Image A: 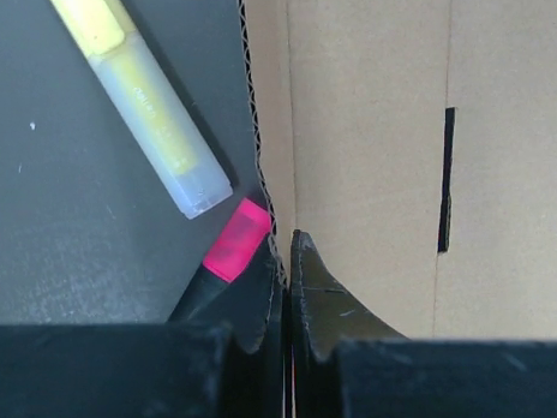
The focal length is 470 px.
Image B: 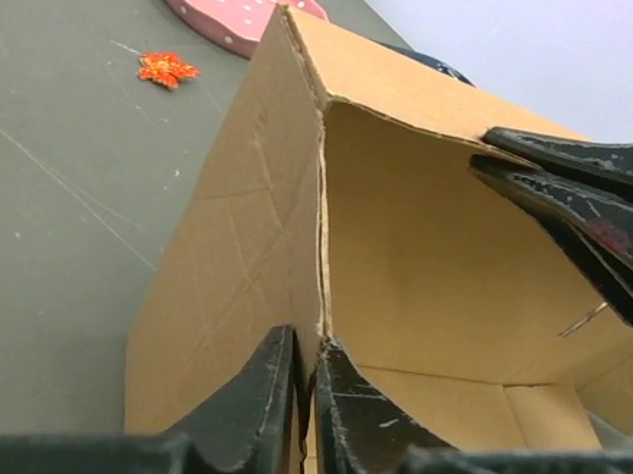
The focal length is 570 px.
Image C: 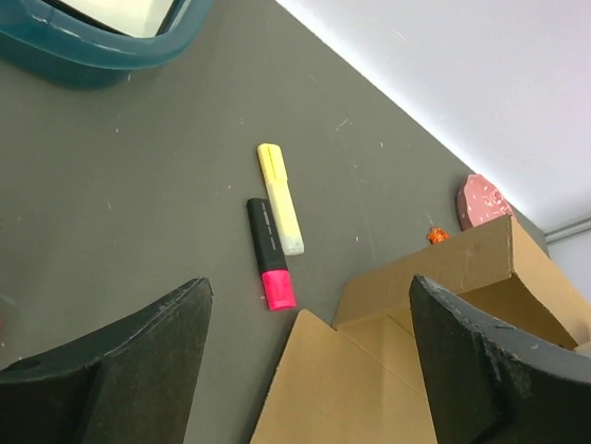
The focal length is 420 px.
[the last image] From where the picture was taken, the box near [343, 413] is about 364 mm away.
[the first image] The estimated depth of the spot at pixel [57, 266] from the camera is 199 mm.
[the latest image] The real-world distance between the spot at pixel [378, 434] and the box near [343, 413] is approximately 48 mm.
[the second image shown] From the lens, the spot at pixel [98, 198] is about 329 mm away.
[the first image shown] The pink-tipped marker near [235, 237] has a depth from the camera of 191 mm.
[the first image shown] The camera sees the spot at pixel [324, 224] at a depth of 196 mm.
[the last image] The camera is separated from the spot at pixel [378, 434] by 380 mm.
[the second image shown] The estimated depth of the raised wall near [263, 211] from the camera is 156 mm.
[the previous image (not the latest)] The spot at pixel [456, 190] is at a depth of 231 mm.
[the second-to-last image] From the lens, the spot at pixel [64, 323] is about 265 mm away.
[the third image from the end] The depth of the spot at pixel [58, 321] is 201 mm.
